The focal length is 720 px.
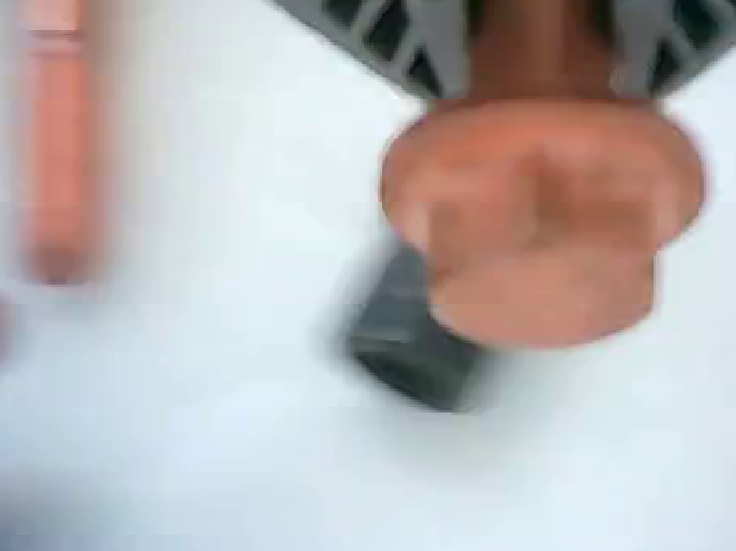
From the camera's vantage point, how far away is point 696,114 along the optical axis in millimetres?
190

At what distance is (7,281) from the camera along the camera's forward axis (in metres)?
0.210

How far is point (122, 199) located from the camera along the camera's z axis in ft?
0.646

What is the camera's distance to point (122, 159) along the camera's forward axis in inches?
7.50

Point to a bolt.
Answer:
[542,213]
